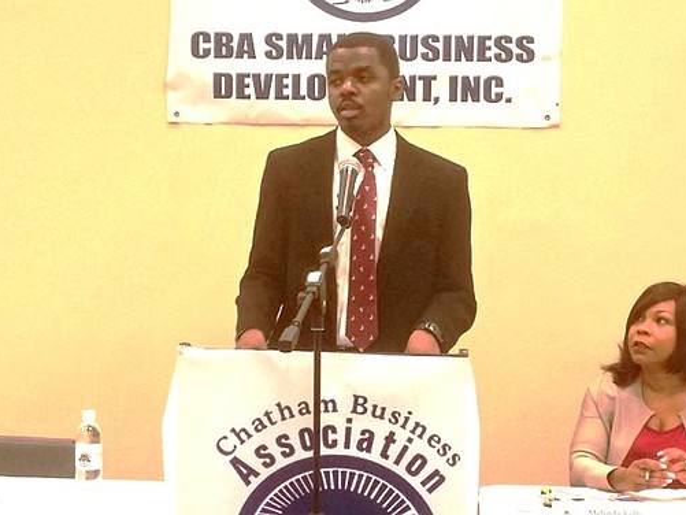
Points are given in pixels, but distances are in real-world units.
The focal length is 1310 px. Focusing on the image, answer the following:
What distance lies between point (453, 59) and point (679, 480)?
168cm

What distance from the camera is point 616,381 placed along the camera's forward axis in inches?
146

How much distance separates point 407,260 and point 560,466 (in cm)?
109

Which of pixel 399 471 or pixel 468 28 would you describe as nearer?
pixel 399 471

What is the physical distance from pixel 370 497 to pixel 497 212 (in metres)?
2.03

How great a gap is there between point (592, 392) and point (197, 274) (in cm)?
140

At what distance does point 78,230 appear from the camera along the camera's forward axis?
14.4ft

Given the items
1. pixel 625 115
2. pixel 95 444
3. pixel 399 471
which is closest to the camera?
pixel 399 471

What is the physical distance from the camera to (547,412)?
4.32m

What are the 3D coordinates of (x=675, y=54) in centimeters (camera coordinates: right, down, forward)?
(108, -66, 423)

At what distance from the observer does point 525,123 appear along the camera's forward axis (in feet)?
14.0

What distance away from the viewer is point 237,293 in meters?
4.34

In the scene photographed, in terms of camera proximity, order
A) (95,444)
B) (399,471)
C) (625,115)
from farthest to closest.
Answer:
(625,115) → (95,444) → (399,471)

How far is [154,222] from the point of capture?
4366 mm

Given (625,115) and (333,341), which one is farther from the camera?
(625,115)

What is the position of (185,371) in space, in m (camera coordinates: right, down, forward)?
(-0.29, 0.21, 2.42)

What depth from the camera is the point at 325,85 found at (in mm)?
4287

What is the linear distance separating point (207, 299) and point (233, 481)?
1971 mm

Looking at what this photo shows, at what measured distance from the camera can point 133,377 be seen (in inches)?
174

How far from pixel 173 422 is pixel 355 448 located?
343 mm

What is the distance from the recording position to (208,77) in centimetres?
433

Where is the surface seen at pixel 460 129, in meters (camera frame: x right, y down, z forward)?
(0.38, -0.42, 4.28)

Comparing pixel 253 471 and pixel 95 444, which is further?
pixel 95 444
